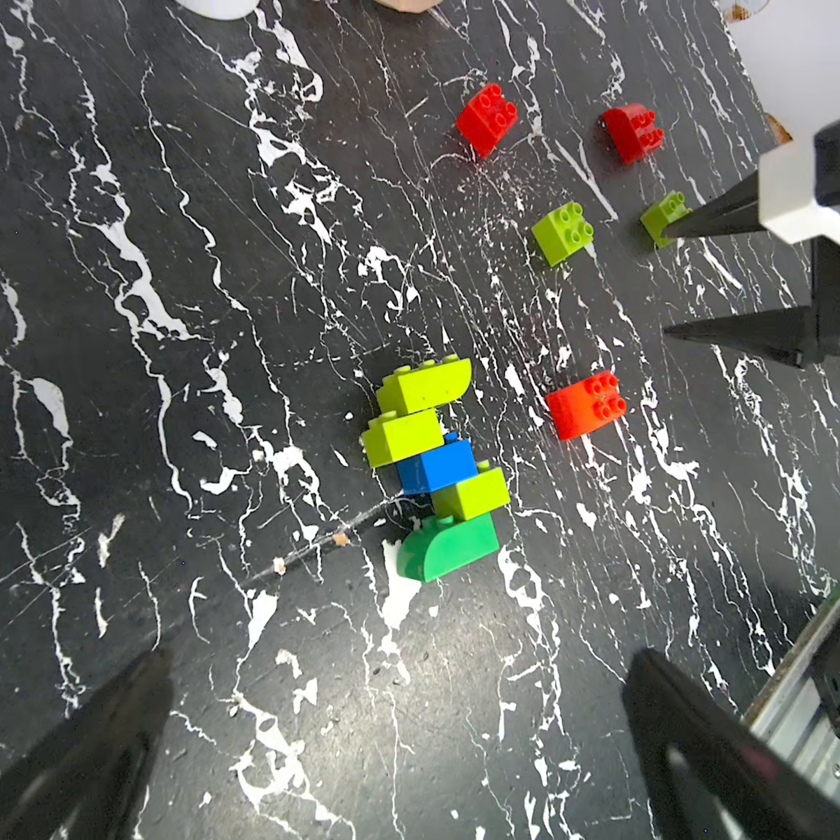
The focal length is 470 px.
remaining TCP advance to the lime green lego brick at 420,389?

The lime green lego brick at 420,389: 15.9 centimetres.

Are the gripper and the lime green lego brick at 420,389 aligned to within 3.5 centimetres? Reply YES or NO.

YES

